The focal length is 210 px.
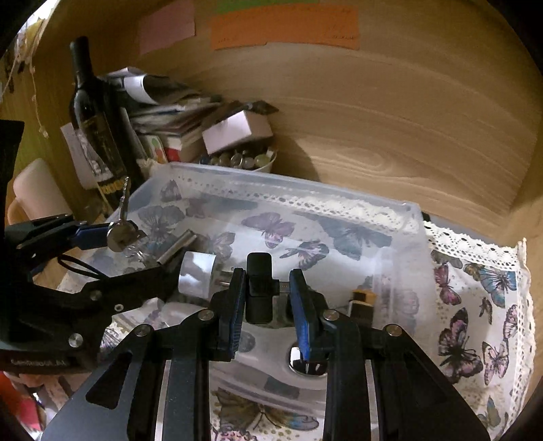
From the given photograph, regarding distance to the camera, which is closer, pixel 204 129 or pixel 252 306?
pixel 252 306

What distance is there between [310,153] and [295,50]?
15.6 centimetres

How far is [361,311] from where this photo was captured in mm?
150

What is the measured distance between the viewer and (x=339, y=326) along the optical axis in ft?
0.231

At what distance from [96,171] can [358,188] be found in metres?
0.388

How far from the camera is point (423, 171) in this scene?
0.231 meters

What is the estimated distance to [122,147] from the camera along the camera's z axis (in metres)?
0.227

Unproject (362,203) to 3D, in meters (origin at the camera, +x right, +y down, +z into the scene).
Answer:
(0.086, -0.019, 0.171)

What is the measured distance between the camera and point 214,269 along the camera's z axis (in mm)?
160

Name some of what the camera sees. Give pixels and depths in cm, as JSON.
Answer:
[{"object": "black dongle", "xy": [259, 288], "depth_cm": 11.6}]

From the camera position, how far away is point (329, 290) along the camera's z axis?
180 mm

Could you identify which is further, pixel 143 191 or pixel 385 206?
pixel 143 191

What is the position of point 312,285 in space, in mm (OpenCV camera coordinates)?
(43, 56, 186)

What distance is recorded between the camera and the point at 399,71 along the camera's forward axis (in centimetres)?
16.2

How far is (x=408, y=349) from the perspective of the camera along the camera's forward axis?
54mm

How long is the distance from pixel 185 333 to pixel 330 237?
7.41 inches

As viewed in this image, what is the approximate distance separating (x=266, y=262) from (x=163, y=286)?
0.065 metres

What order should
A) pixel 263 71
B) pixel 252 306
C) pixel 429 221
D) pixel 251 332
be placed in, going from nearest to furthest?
pixel 252 306, pixel 251 332, pixel 429 221, pixel 263 71
